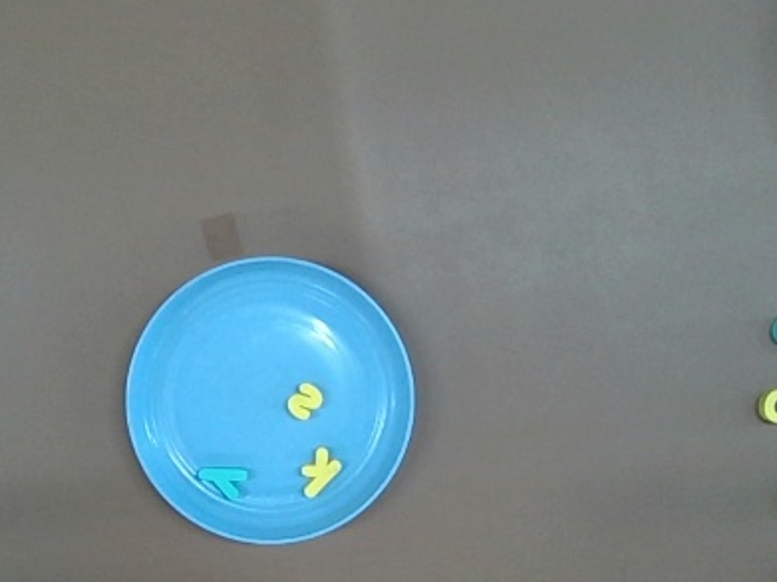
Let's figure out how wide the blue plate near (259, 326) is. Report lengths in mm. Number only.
197
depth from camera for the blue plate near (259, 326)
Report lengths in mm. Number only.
540
